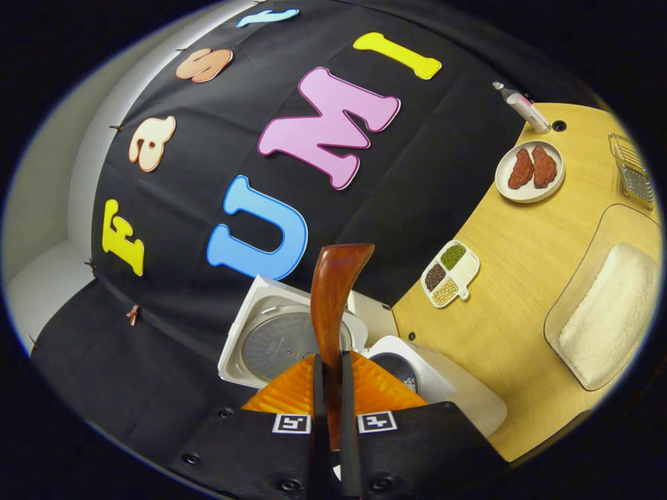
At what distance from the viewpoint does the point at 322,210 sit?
0.629m

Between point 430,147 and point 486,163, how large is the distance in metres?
0.205

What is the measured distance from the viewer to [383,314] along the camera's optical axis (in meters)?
0.624

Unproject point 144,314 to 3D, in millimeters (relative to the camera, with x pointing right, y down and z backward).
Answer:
(-824, 316, -673)

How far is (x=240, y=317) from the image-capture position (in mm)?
308

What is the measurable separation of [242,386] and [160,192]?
0.951m

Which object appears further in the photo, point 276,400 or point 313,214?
point 313,214

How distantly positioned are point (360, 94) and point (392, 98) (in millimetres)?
90

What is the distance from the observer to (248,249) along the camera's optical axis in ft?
2.200

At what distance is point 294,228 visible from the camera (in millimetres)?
651

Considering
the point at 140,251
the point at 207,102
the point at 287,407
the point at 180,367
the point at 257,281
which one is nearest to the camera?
the point at 287,407

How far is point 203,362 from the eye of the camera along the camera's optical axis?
28.60 inches

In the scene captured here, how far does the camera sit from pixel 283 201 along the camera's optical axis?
618 millimetres

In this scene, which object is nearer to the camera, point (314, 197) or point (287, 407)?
point (287, 407)

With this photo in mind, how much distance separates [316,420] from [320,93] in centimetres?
70.6

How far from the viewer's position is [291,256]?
0.683 metres

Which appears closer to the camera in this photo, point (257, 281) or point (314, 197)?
point (257, 281)

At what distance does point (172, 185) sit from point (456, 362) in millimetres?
961

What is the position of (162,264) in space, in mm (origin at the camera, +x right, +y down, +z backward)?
(-640, 57, -659)

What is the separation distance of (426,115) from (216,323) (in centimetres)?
104.7

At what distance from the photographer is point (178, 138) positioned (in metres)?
0.519

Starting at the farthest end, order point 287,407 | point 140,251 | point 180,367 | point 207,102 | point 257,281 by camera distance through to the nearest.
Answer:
point 180,367 > point 140,251 > point 207,102 > point 257,281 > point 287,407

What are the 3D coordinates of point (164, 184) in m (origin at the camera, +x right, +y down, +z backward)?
(-0.581, -0.260, -0.578)
